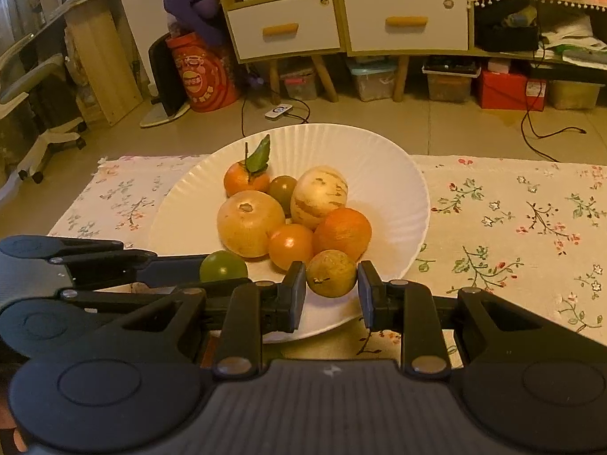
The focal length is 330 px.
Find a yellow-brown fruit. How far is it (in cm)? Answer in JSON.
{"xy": [332, 274], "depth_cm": 13.4}
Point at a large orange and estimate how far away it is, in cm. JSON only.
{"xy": [344, 229], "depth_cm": 19.5}
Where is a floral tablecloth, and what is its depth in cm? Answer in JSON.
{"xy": [556, 224], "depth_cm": 21.9}
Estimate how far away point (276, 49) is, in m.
1.011
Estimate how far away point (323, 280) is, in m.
0.134
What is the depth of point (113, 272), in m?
0.155
